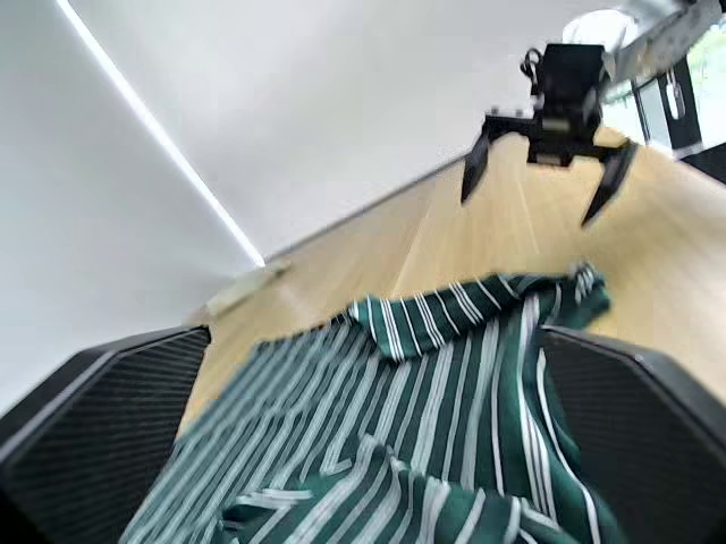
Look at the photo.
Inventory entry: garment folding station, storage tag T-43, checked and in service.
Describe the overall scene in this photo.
A dark green fabric item with white stripes lies on a light wooden surface, between the black ridged fingers of a gripper in the foreground. Another robot arm with a dark two-fingered gripper reaches in from the upper right. Behind the surface are pale walls with a bright line of light running diagonally, and a pale object lies near the wall on the left.

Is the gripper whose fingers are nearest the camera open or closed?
Open

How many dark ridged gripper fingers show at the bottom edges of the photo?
Two

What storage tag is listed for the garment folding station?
T-43

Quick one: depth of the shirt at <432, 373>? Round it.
0.27 m

